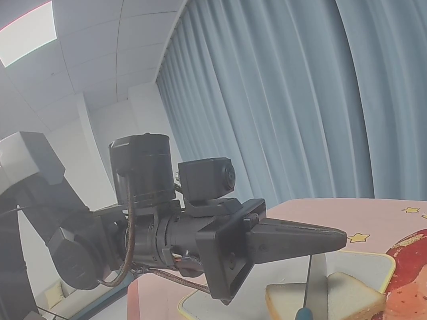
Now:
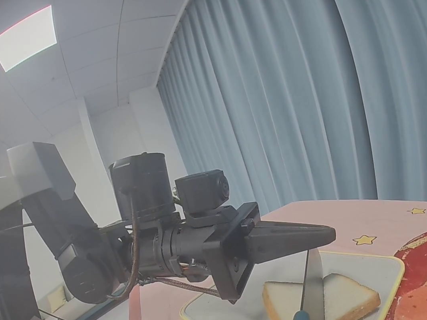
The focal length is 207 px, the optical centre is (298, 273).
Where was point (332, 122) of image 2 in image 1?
[330, 121]
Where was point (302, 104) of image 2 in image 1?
[300, 102]
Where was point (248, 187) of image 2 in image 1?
[246, 185]
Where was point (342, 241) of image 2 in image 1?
hidden
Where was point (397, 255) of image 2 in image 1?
[389, 252]
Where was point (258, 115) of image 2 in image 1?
[257, 113]
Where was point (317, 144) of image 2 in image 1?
[315, 143]
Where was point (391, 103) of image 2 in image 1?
[389, 103]
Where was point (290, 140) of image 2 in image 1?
[289, 138]
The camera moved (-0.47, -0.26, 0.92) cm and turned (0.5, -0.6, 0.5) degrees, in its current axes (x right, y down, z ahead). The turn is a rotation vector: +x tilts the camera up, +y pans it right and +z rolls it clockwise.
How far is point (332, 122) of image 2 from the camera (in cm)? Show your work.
In image 1: (330, 121)
Lens distortion: too large to triangulate
Depth ≈ 90.9 cm
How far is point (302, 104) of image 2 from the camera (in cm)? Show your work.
In image 1: (300, 102)
Lens distortion: too large to triangulate
Depth ≈ 95.9 cm
